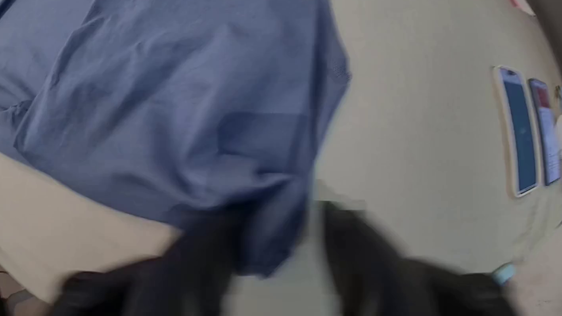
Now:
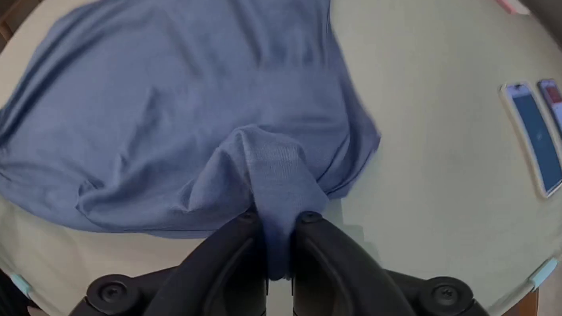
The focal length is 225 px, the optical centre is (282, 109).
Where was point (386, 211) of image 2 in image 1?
[345, 173]
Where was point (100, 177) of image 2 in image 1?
[36, 97]
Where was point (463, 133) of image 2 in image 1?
[447, 105]
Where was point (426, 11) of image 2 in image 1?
out of view
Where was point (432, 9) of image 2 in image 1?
out of view
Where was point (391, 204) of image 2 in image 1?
[351, 166]
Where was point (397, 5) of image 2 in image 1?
out of view
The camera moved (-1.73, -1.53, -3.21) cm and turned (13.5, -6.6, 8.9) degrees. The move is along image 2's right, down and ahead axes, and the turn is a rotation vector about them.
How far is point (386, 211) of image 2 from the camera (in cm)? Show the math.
Same point in image 1: (345, 173)
Lens distortion: too large to triangulate
Estimated depth ~ 15.3 cm
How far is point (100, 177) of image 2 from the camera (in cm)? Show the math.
Same point in image 1: (36, 97)
Lens distortion: too large to triangulate
Estimated depth ~ 16.3 cm
